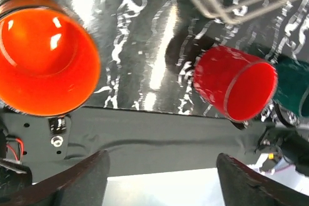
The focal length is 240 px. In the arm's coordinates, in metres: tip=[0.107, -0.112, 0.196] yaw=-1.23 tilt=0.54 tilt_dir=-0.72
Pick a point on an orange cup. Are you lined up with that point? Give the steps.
Orange cup: pixel (41, 54)
Spot straight below the gripper: (89, 60)
Offset right in the image ≈ -0.050 m
Offset up in the image ≈ 0.015 m
Image right, in the arm's axes = (cos(yaw), sin(yaw)) = (cos(-1.23), sin(-1.23)) = (0.334, -0.942)
Image up, in the arm's axes = (-sin(yaw), cos(yaw)) = (0.942, 0.334)
Move = offset right * image right + offset up * image up = -0.050 * (0.334, -0.942) + 0.015 * (0.942, 0.334) = (-0.003, 0.052) m
New position = tip + move = (0.107, -0.112) + (-0.003, 0.052) = (0.104, -0.060) m
Distance to move = sqrt((-0.003)^2 + 0.052^2) = 0.052 m
Lined up (within 0.02 m)? 0.052 >= 0.02, so no
